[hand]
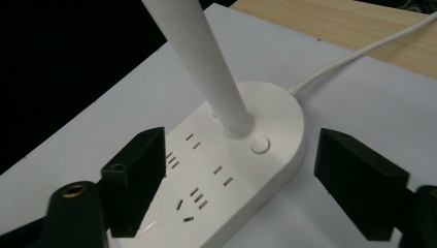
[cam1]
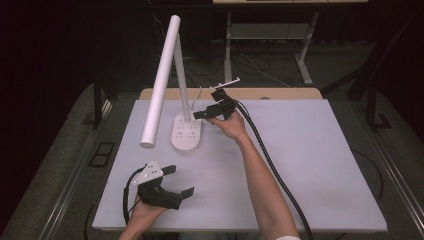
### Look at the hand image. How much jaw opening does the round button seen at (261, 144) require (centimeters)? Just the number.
1.4

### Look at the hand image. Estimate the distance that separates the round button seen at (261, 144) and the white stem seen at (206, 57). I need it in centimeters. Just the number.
8.0

